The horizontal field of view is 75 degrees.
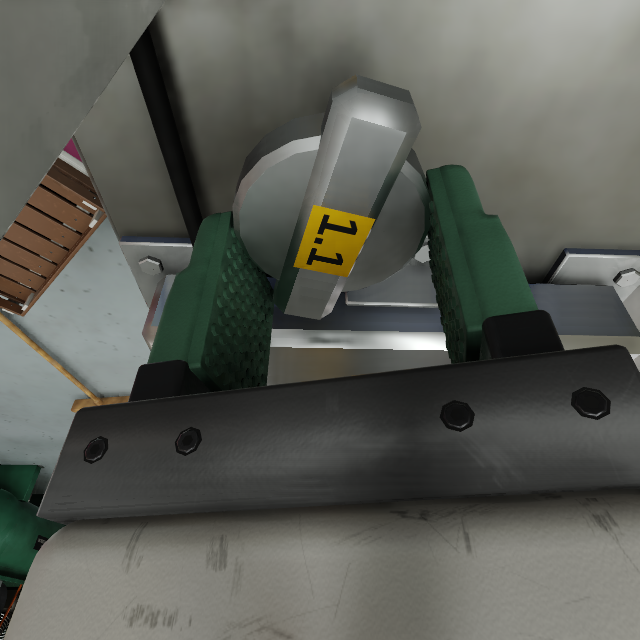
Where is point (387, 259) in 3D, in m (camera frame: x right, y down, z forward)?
(0.020, -0.018, 0.122)

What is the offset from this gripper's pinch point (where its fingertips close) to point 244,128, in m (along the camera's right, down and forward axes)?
(-0.035, -0.050, 0.033)

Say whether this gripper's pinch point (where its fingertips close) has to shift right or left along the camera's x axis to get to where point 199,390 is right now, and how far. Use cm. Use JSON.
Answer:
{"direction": "left", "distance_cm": 3.2}

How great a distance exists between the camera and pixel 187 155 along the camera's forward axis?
0.17 metres

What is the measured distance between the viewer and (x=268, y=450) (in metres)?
0.07

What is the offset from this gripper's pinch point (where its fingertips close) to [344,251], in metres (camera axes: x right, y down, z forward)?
(0.001, 0.006, -0.016)

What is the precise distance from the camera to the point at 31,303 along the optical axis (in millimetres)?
1089

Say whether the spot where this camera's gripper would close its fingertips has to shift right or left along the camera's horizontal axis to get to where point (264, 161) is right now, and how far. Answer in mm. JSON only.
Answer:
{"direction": "left", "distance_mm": 19}

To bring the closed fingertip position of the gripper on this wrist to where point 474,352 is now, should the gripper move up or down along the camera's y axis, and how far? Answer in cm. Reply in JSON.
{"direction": "down", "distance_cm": 3.1}

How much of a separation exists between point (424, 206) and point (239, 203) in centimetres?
4.7

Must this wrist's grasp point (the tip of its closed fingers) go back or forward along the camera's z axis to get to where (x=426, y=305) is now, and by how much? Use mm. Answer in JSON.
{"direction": "forward", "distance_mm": 72}

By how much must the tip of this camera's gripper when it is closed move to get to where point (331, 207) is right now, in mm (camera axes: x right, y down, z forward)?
(-3, -3, -27)

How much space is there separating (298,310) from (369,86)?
6.8 centimetres

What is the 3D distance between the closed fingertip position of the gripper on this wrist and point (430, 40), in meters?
0.07

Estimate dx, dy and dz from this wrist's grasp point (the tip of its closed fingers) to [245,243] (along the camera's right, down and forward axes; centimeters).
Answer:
(-2.7, 0.3, -1.2)

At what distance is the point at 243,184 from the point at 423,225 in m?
0.05

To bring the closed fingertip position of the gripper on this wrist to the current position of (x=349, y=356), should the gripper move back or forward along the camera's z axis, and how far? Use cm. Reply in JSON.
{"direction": "forward", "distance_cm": 7.0}

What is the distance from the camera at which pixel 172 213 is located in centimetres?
19.4

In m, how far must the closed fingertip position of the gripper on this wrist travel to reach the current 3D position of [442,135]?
0.07

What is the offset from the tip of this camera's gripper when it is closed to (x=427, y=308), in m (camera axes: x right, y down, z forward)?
(0.046, 0.019, 0.073)
